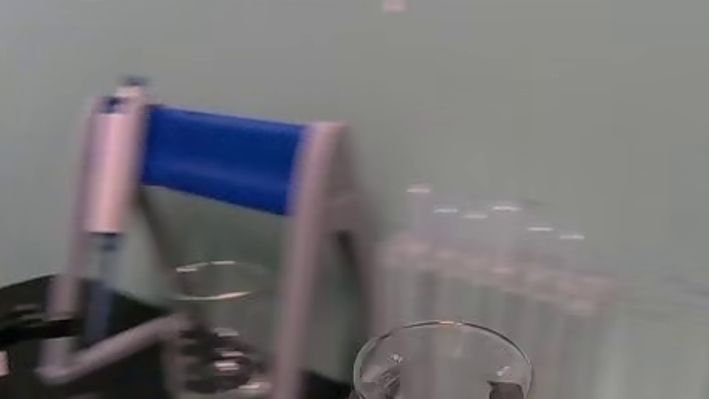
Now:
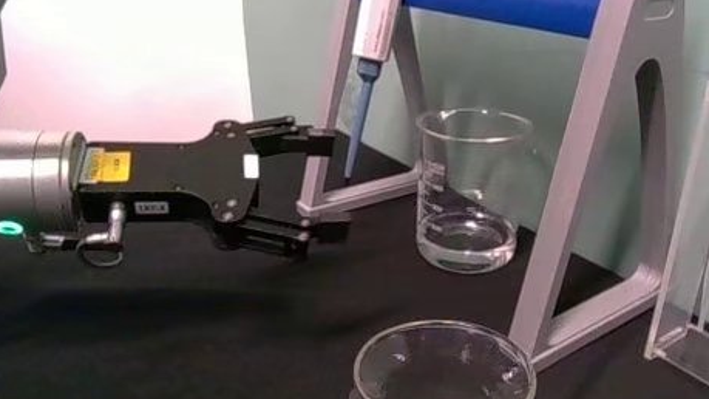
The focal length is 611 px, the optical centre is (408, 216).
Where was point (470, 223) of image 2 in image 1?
[222, 366]
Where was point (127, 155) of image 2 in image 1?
out of view
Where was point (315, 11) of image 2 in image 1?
[52, 165]
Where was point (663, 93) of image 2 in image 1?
[357, 248]
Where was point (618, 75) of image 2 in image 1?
[316, 245]
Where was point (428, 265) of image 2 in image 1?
out of view
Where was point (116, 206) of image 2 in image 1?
out of view
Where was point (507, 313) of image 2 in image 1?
out of view
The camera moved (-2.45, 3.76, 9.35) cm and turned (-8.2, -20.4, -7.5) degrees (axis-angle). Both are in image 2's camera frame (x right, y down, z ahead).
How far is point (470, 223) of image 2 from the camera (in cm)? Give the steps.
In image 1: (222, 366)
Lens distortion: small
Corrected for the turn = (222, 366) rotated by (8.2, 20.4, 7.5) degrees = (435, 261)
Disparity in y = 261 - 223 = 38 px
Pixels from centre = 261 - 216 = 45 px
Depth = (focal length * move down - pixels from centre * move ahead) / disparity = (611 * 3.76 - 45 * 9.35) / 38 = (2297.36 - 420.75) / 38 = 1876.61 / 38 = 49.4 cm
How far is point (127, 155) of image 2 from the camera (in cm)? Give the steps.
In image 1: out of view, so can't triangulate
Estimated depth ≈ 34.4 cm
